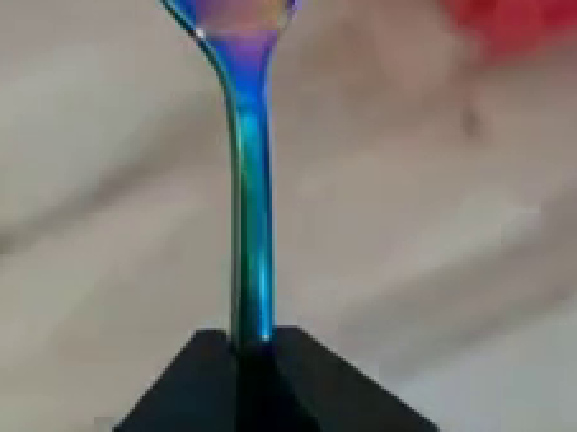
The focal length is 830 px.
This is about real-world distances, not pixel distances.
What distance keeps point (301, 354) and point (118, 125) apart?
12.4 cm

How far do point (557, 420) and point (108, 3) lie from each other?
14.8cm

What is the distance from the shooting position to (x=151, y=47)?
21.1cm

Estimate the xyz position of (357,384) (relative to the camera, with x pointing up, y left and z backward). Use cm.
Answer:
(-1.7, -0.7, -8.6)

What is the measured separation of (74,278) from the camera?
0.190m

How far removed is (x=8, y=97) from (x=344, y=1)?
0.090 m

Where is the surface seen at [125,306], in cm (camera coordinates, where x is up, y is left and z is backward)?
(-2.1, 3.8, -18.8)

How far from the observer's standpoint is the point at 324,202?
0.646ft

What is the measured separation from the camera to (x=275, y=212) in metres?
0.196

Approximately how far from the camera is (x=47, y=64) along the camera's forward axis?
0.685 ft

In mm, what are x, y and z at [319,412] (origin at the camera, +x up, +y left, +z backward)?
(-19, -3, -79)

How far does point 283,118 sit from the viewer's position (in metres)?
0.204

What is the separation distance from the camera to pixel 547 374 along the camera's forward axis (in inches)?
7.26

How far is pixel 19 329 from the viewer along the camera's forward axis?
7.31 inches

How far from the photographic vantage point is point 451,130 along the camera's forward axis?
0.666ft

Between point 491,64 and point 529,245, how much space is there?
0.046m

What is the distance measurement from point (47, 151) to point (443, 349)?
105 mm

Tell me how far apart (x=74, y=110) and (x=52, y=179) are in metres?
0.019
